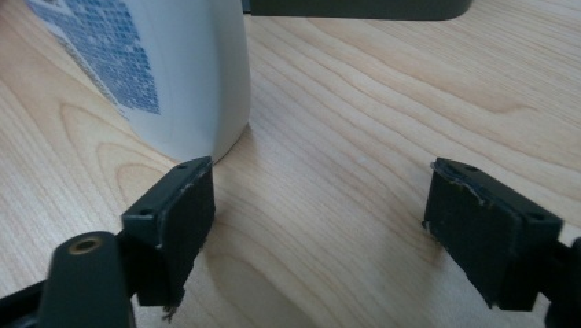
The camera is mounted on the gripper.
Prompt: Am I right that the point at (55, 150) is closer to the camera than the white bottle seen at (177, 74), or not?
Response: No.

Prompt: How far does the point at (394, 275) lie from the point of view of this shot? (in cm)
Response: 9.5 cm.

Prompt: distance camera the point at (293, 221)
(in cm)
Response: 10.3 cm.

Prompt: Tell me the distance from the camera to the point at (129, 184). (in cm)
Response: 11.1 cm.

